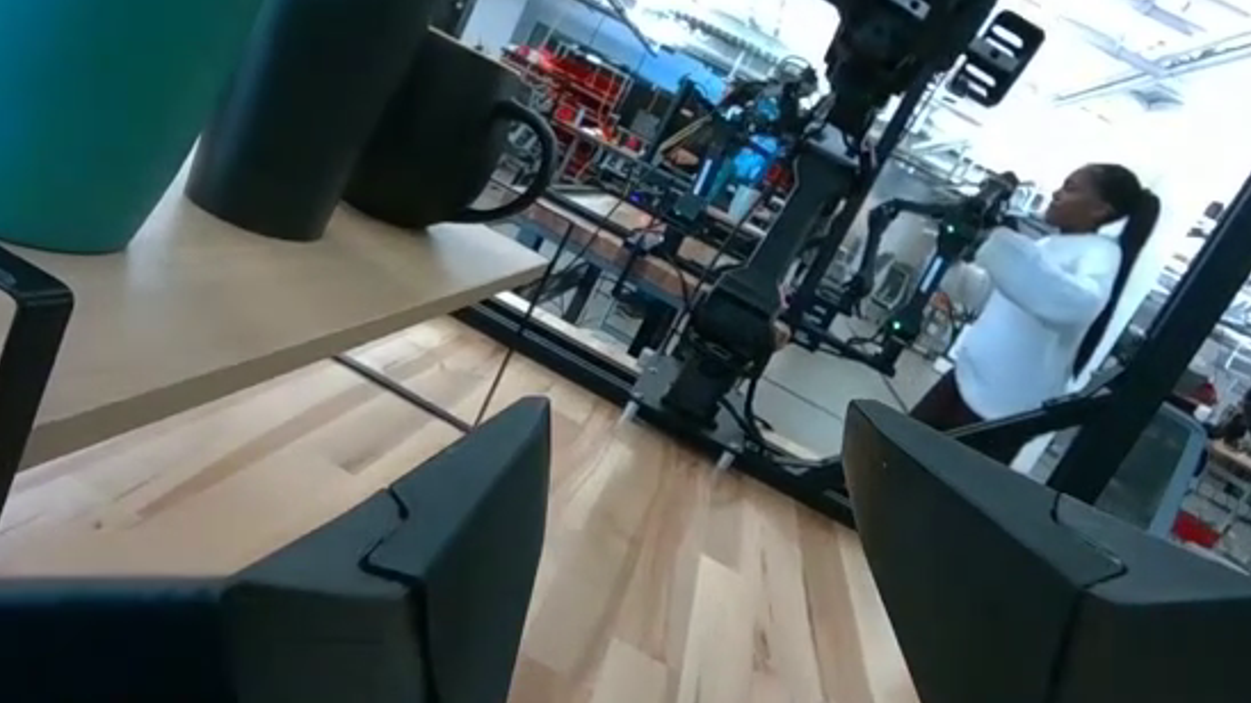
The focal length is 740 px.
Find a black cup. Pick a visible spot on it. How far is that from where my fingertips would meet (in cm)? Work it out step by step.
Where the fingertips would meet: pixel (712, 437), depth ≈ 11.0 cm
Black cup: pixel (439, 142), depth ≈ 41.3 cm
Forward = object depth − fingertip depth = 41.3 − 11.0 = 30.3 cm
Right of the fingertips ≈ -12.5 cm
Down from the fingertips ≈ -11.1 cm
Straight-line distance = √(forward² + right² + down²) = √(30.3² + (-12.5)² + (-11.1)²) = 34.6 cm
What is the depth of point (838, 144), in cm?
63.2
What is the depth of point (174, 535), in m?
0.339
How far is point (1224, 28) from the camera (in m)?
3.567
